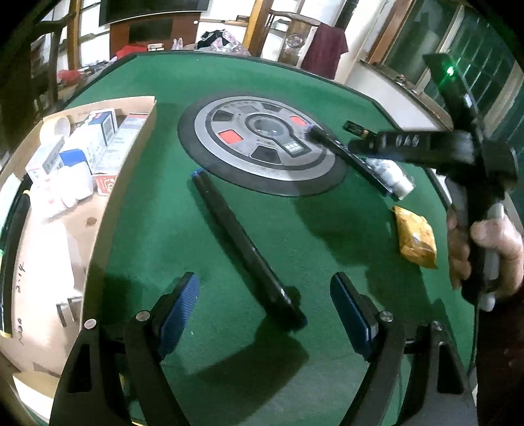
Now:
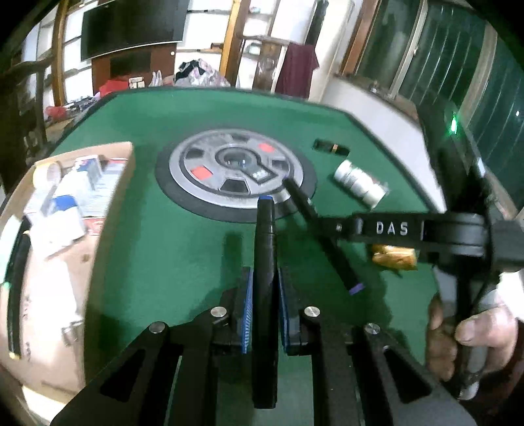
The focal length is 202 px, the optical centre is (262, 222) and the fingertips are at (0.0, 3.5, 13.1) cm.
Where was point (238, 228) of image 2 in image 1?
[269, 199]
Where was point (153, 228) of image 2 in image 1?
[173, 190]
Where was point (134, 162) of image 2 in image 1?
[155, 120]
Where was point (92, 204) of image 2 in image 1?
[104, 160]
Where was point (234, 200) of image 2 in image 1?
[266, 169]
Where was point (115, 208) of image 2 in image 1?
[131, 166]
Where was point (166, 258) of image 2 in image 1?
[187, 223]
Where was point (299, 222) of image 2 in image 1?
[332, 203]
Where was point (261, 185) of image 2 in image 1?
[293, 158]
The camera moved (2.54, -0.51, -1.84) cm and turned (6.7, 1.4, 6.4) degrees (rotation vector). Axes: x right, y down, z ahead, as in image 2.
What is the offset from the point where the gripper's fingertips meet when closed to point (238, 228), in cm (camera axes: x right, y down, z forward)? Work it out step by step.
Match in image 1: (269, 199)
Lens distortion: small
With the camera's turn undone = (269, 199) rotated by (-6.7, -1.4, -6.4) degrees = (263, 222)
Shift in x = 263 - 238 = 25 px
Pixels from centre = 263 - 262 = 1 px
Depth = (focal length × move right - pixels from centre × move ahead) / shift = (202 × 2.54 - 1 × (-1.84)) / 25 = (513.08 - (-1.84)) / 25 = 514.92 / 25 = 20.6 cm
Right of the camera = (x - centre x) × depth / focal length = (238 - 262) × 20.6 / 202 = -2.4 cm
Down from the camera = (y - centre y) × depth / focal length = (228 - 222) × 20.6 / 202 = 0.6 cm
Offset = (right, down, depth) - fingertips = (-2.4, 0.6, 20.6) - (0.0, 3.5, 13.1) = (-2.4, -2.9, 7.5) cm
Would closing now pinch that exact spot? no
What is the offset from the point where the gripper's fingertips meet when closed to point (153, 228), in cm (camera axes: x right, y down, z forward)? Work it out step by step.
Match in image 1: (173, 190)
Lens distortion: too large to triangulate
Depth by eye ≈ 17.9 cm
Right of the camera ≈ -10.8 cm
Down from the camera ≈ 0.6 cm
Offset = (right, down, depth) - fingertips = (-10.8, 0.6, 17.9) - (0.0, 3.5, 13.1) = (-10.8, -2.9, 4.8) cm
Would closing now pinch that exact spot? no
